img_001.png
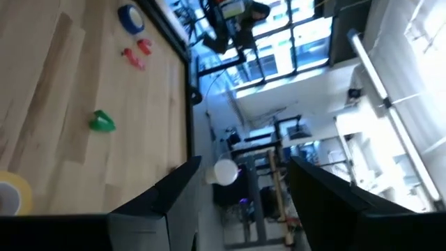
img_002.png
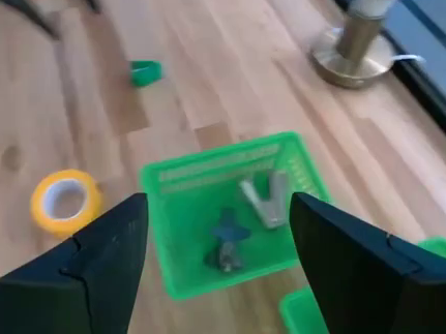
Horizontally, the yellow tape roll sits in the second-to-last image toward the left.
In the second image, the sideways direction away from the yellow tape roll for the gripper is right.
